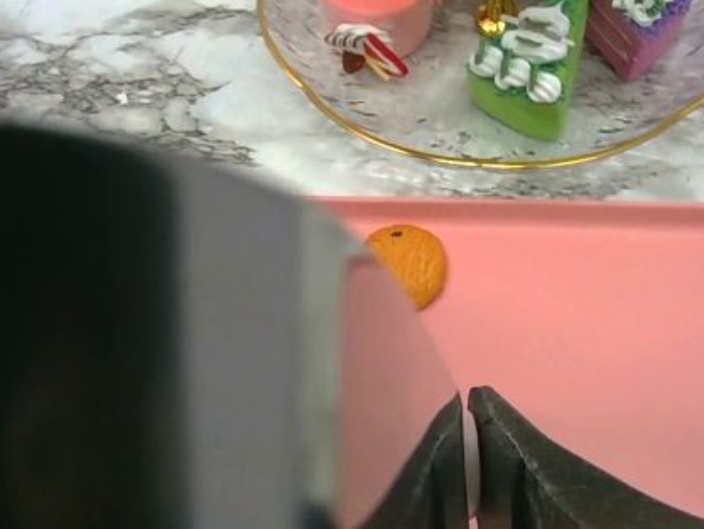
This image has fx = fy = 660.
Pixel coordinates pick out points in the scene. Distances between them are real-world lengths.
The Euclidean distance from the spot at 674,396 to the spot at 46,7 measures 15.9 inches.
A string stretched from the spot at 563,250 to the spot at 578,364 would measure 2.1 inches.
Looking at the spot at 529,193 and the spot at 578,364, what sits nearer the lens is the spot at 578,364.
